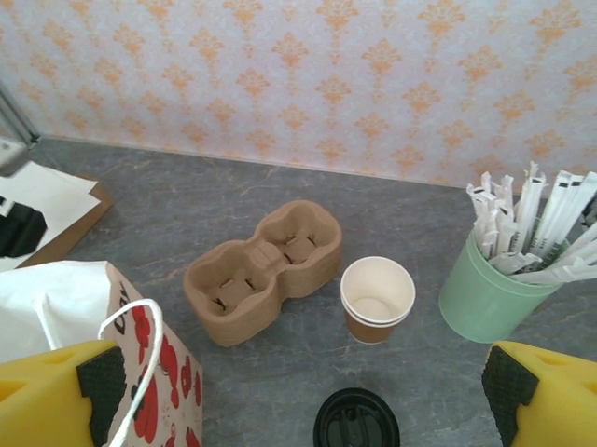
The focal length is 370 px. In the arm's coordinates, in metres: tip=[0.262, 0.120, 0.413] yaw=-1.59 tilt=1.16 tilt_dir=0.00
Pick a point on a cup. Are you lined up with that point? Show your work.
Cup: at (376, 297)
Where the gripper would land if it went straight down: below the image
Gap right in the image ≈ 0.084 m
Gap up in the image ≈ 0.216 m
Image right, in the arm's axes = (cos(yaw), sin(yaw)) = (cos(-1.59), sin(-1.59)) = (-0.019, -1.000)
Image up, in the arm's axes = (-sin(yaw), cos(yaw)) = (1.000, -0.019)
Move = gap right · image right + gap up · image up = 0.084 · (-0.019, -1.000) + 0.216 · (1.000, -0.019) = (0.214, -0.088) m
Target = tip + move = (0.262, 0.120) + (0.214, -0.088) = (0.476, 0.032) m
Length of the move = √(0.214² + (-0.088)²) = 0.231 m
Lined up (within 0.02 m)? 0.231 ≥ 0.02, so no
